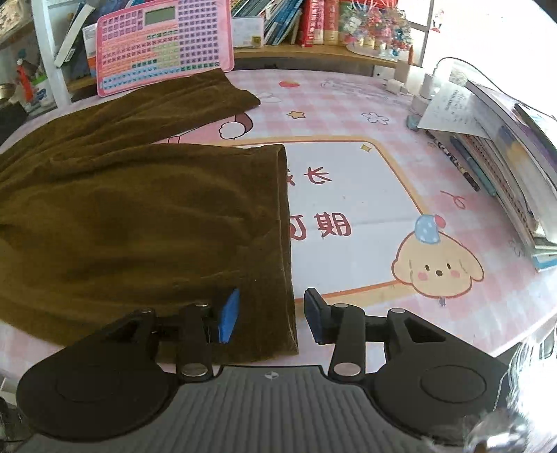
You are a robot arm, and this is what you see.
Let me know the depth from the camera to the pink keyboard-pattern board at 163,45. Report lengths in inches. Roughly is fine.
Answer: about 16 inches
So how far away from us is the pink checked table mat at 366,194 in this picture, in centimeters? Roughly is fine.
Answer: about 24 centimeters
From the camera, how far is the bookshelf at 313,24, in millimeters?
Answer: about 472 millimeters
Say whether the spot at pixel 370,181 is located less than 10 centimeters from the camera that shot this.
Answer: nope
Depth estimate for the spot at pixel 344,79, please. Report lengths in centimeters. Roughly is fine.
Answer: about 47 centimeters
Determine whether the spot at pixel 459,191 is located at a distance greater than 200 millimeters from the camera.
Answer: yep
